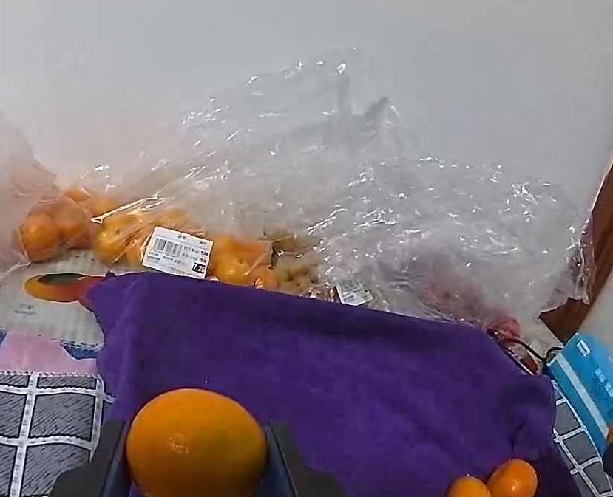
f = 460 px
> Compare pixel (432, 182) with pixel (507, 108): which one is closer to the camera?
pixel (432, 182)
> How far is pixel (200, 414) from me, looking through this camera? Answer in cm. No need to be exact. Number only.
10
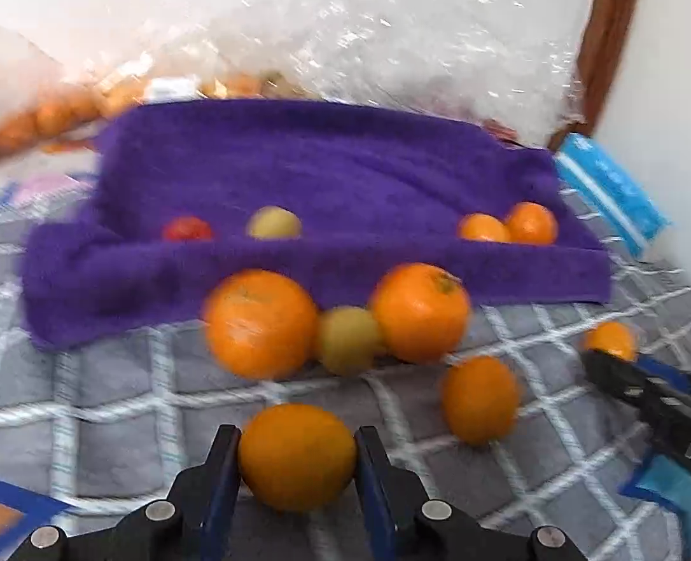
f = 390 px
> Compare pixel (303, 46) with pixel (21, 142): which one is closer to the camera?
pixel (21, 142)
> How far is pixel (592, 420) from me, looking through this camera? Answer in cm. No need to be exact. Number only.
17
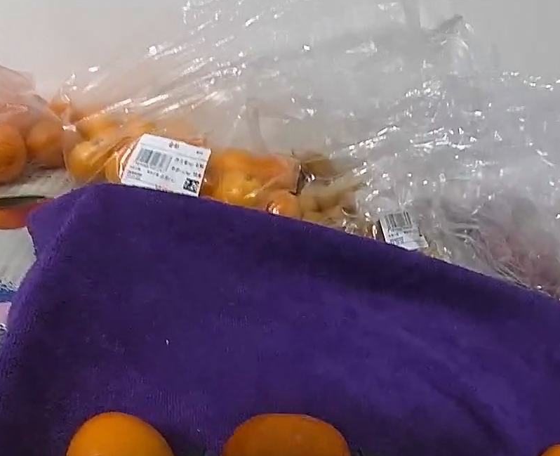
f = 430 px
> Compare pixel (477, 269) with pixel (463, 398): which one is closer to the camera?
pixel (463, 398)
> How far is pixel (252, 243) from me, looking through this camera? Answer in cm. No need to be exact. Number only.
22
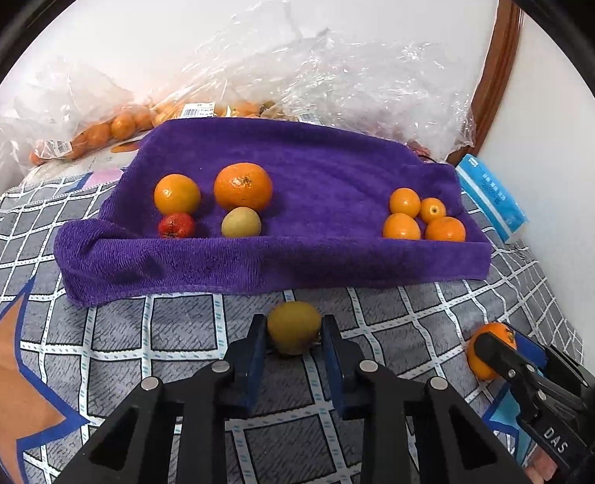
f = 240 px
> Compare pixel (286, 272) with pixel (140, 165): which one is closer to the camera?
pixel (286, 272)
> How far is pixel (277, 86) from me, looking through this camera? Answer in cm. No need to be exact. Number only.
30
